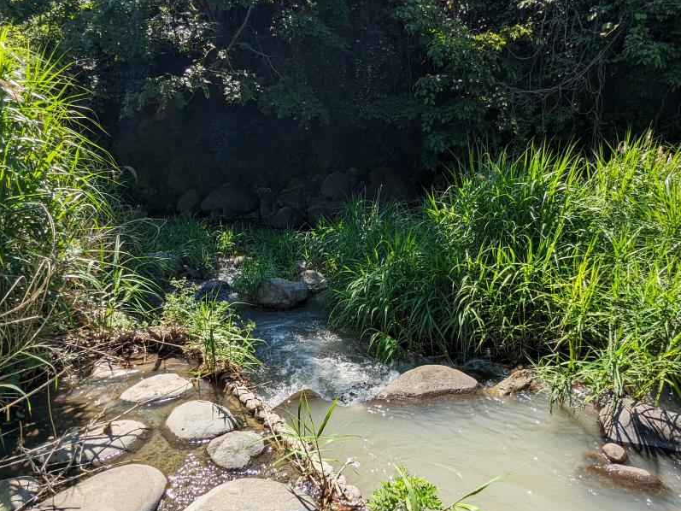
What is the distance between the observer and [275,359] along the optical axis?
3.84 metres

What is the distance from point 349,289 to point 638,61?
5.21 metres

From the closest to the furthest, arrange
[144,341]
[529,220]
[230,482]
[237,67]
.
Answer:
[230,482] < [144,341] < [529,220] < [237,67]

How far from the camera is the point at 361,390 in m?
3.36

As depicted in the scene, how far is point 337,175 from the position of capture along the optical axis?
852cm

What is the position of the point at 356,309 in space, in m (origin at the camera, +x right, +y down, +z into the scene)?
(0.17, 0.54, 4.32)

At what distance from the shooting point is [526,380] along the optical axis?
318cm

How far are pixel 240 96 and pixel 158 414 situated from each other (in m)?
5.67

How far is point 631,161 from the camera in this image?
13.5ft

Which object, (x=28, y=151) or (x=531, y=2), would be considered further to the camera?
(x=531, y=2)

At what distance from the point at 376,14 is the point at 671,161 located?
218 inches

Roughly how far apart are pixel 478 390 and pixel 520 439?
1.92ft

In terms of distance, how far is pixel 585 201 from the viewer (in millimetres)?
3867

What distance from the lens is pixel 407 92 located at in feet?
25.6

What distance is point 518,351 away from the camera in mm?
3575

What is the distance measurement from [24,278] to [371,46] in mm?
7087

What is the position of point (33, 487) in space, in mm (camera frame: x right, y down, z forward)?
(-1305, 996, 1919)

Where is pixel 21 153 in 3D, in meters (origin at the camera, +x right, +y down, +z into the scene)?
(-1.70, -0.54, 2.48)

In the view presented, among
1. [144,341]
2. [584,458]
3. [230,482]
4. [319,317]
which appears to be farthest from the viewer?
[319,317]

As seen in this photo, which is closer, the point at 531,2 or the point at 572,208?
the point at 572,208

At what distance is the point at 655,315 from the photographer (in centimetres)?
282

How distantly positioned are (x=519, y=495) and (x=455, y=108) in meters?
5.91

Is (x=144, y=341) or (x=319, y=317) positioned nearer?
(x=144, y=341)
